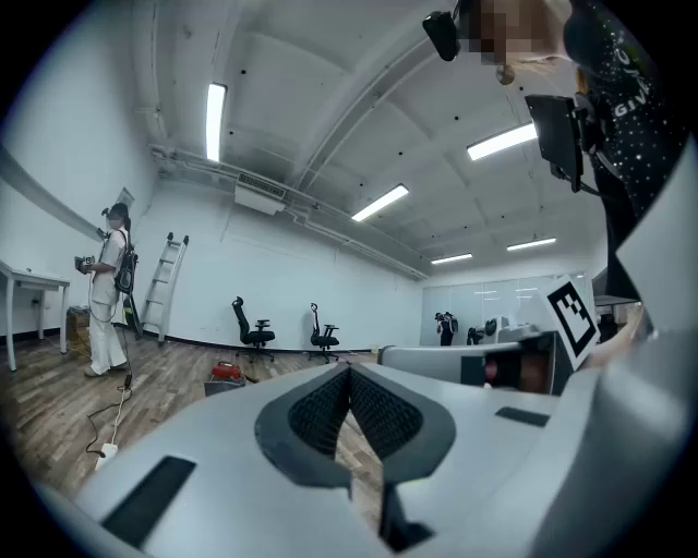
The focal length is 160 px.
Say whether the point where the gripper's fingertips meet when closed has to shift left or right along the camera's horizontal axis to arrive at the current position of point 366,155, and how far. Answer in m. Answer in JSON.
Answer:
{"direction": "right", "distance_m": 0.315}

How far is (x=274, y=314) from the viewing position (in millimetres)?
3360

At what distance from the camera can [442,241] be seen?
4943 millimetres

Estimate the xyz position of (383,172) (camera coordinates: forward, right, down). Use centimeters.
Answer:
(293.5, 68.5, -214.5)

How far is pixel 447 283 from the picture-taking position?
18.354 feet

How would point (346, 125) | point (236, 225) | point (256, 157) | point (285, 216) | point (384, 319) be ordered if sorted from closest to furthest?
point (346, 125)
point (256, 157)
point (236, 225)
point (285, 216)
point (384, 319)

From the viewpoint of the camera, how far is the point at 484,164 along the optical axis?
7.238 ft

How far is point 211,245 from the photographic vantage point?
8.902ft

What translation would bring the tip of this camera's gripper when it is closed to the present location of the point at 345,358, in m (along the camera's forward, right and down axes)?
(3.694, -0.106, 1.883)

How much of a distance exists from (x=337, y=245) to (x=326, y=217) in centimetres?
91.6

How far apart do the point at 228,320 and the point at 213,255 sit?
1.35 meters

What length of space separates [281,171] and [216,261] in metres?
2.23

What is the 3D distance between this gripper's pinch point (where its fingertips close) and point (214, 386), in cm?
142.6

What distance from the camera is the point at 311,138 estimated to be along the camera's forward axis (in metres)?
2.09

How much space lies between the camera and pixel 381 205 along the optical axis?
2.69 m

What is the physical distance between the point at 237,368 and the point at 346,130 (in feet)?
10.98

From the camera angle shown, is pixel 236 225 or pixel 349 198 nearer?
pixel 236 225

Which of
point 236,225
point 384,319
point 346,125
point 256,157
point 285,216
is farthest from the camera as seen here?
point 384,319

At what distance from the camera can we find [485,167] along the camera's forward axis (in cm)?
226.1

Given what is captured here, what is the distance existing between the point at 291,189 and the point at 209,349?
133.18 inches

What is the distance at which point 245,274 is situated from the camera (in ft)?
10.17

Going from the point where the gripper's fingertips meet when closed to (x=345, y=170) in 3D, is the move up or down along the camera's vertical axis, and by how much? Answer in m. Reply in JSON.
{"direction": "up", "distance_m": 2.238}

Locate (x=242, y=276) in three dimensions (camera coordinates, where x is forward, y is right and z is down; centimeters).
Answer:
(305.8, -219.9, -6.1)

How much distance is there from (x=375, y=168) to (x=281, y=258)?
9.090ft

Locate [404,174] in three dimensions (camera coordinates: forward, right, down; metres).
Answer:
(2.914, 1.108, -2.115)

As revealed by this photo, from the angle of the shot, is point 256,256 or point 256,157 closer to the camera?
point 256,157

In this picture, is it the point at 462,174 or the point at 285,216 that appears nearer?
the point at 462,174
